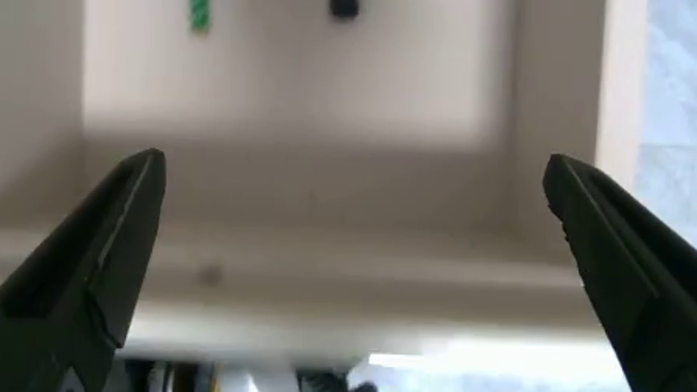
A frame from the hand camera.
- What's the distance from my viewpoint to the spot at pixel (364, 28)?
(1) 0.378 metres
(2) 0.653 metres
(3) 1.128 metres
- (1)
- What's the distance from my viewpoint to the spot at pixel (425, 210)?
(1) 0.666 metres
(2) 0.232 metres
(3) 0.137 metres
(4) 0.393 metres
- (4)
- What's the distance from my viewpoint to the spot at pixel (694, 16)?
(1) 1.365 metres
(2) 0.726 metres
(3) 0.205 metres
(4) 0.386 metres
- (2)
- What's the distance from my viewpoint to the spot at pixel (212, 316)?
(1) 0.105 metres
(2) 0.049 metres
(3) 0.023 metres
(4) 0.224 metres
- (4)
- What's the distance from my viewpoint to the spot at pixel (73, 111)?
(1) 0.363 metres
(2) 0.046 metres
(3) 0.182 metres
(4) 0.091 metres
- (1)
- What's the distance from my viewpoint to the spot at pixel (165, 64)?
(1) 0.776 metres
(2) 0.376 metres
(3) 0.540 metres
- (2)
